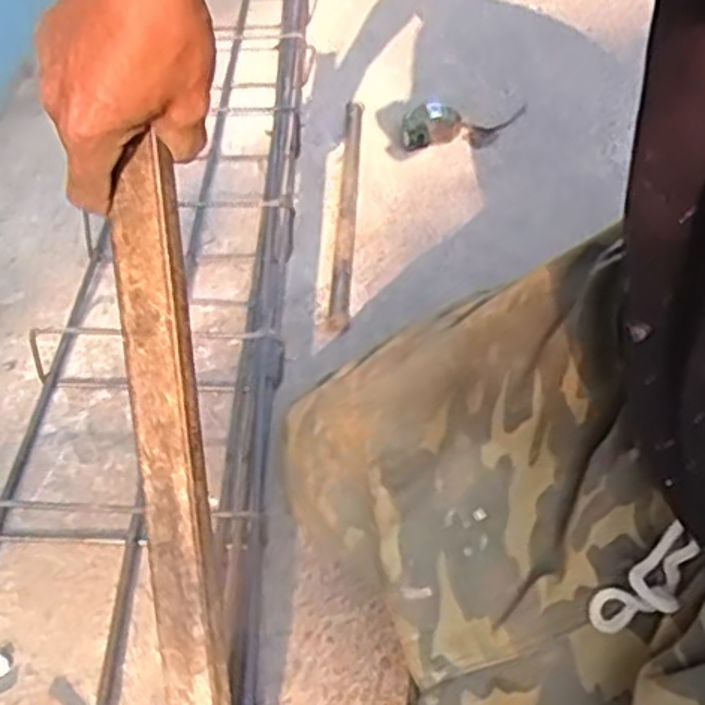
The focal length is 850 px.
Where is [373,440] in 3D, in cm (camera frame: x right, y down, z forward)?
(1.4, 6.3, 61.6)

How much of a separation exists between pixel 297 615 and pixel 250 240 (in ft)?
1.799

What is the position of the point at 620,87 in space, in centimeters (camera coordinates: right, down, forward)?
(39.3, -39.3, 130.5)

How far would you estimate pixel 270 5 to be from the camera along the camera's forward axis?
1.739 metres

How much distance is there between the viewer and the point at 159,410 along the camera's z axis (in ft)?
1.458

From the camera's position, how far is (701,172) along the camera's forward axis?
0.976ft

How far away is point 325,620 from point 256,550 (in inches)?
3.33

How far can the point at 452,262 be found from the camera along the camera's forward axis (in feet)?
3.412

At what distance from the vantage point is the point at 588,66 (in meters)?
1.373

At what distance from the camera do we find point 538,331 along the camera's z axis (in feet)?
1.875

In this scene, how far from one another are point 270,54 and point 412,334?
1048mm

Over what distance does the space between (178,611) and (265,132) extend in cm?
100.5

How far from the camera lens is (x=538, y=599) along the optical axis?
21.09 inches

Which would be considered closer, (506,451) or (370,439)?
(506,451)

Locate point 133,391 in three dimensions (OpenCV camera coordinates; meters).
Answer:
(-0.117, 0.021, 0.448)

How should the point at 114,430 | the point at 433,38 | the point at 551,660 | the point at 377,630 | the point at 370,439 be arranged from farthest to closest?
the point at 433,38, the point at 114,430, the point at 377,630, the point at 370,439, the point at 551,660

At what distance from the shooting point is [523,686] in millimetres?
514

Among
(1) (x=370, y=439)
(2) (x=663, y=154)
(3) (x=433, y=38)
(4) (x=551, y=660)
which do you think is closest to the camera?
(2) (x=663, y=154)

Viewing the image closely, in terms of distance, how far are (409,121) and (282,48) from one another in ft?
1.261

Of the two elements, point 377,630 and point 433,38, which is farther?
point 433,38

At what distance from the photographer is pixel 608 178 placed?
116.7 centimetres

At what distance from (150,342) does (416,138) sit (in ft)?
2.825

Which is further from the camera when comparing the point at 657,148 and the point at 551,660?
the point at 551,660
